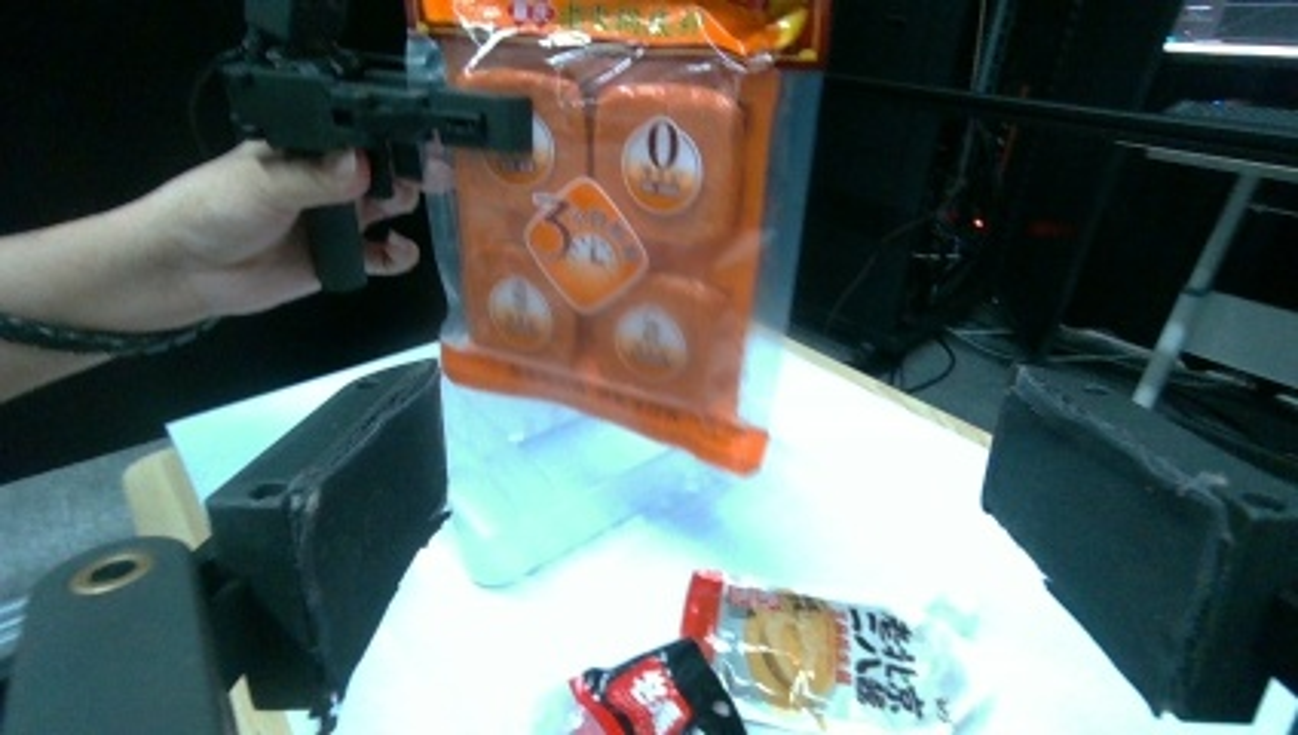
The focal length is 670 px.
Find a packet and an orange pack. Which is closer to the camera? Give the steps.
Packet: at (831, 666), depth ≈ 34.6 cm
Orange pack: at (613, 280), depth ≈ 29.2 cm
Compare the depths: 29.2 < 34.6
Closer to the camera: orange pack
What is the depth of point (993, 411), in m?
1.704
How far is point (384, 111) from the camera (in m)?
0.263
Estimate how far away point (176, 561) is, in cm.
6.1
